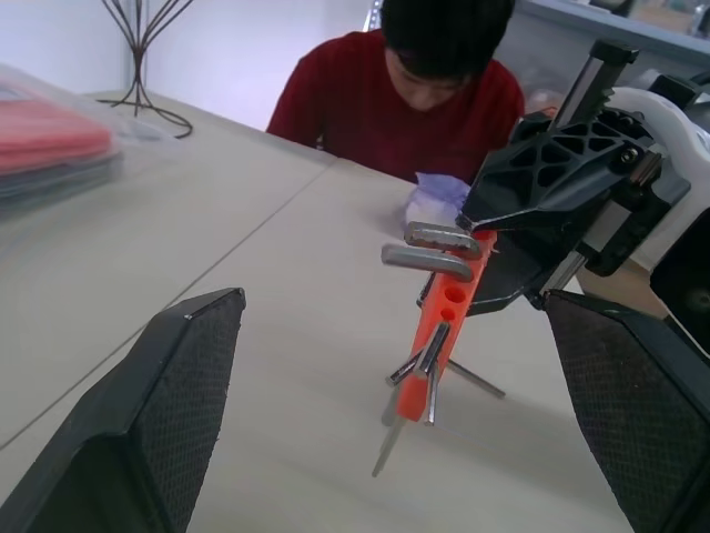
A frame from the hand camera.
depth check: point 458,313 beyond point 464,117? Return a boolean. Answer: False
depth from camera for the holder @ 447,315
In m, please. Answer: 0.115 m
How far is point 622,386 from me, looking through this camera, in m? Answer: 0.072 m
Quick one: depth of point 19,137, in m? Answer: 0.348 m
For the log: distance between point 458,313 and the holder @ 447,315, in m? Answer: 0.004 m
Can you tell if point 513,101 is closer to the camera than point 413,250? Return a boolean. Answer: False
